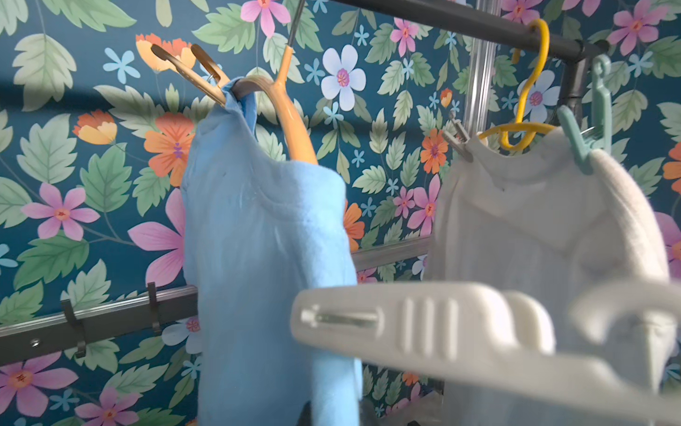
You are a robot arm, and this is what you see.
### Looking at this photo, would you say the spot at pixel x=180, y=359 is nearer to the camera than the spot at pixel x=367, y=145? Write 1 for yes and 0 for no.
1

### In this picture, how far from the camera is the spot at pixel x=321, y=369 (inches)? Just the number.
3.1

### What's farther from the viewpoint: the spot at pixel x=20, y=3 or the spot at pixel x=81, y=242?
spot at pixel x=81, y=242

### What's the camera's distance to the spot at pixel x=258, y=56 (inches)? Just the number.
16.8

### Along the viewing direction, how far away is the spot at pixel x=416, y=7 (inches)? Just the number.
9.8

